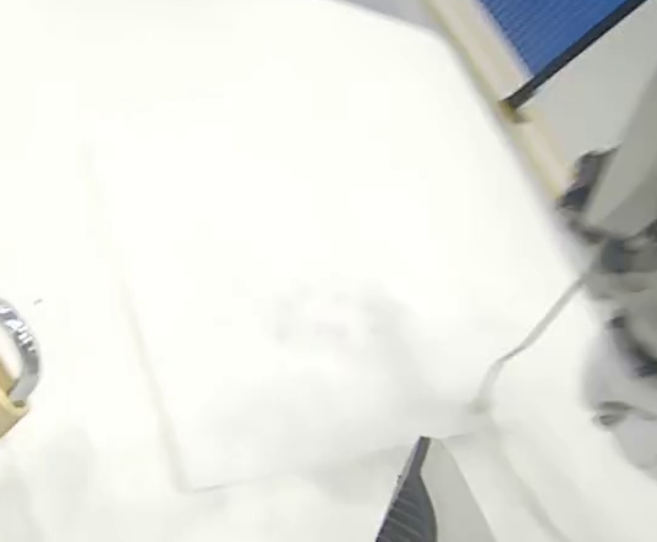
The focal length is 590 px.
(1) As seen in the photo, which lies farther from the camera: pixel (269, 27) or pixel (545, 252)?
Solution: Pixel (545, 252).
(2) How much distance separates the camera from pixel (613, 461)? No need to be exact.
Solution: About 579 mm.
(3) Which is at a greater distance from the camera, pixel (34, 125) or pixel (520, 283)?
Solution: Pixel (520, 283).
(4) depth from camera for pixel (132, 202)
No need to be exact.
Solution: About 311 mm.
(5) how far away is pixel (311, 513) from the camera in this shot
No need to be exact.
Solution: About 298 mm.
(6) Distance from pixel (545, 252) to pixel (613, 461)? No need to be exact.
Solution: About 209 mm.
